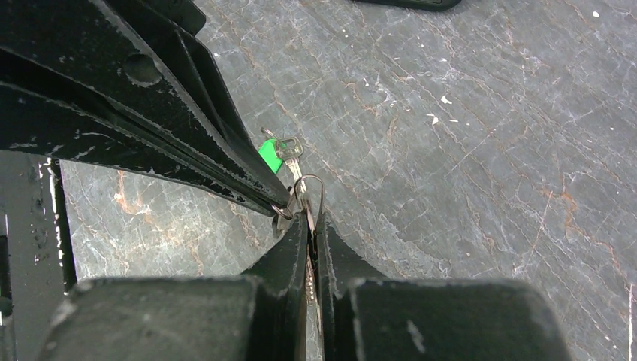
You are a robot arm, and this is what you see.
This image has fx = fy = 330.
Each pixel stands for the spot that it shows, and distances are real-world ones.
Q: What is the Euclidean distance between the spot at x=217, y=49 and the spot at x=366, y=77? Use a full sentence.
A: The spot at x=366, y=77 lies at a distance from the spot at x=217, y=49 of about 5.9 inches.
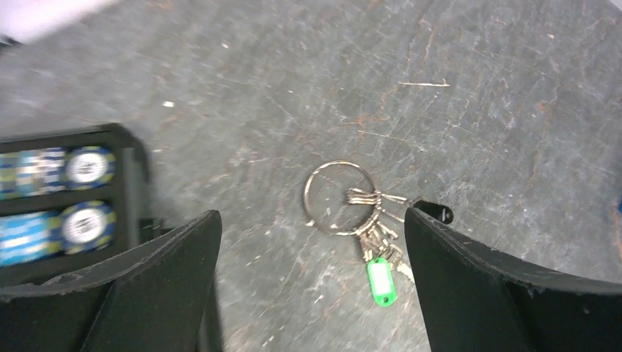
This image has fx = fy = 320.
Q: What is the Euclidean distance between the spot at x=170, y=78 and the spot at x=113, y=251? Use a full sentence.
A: The spot at x=113, y=251 lies at a distance from the spot at x=170, y=78 of about 7.9 inches.
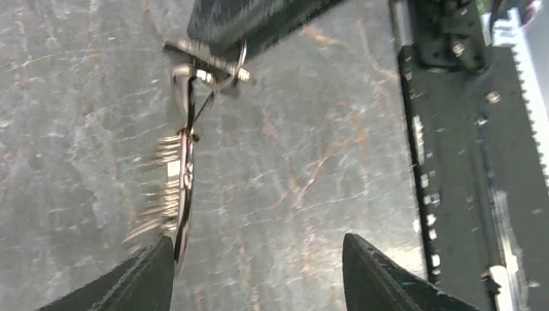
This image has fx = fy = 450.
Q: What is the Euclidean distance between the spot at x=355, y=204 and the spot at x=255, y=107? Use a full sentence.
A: The spot at x=255, y=107 lies at a distance from the spot at x=355, y=204 of about 4.6 inches.
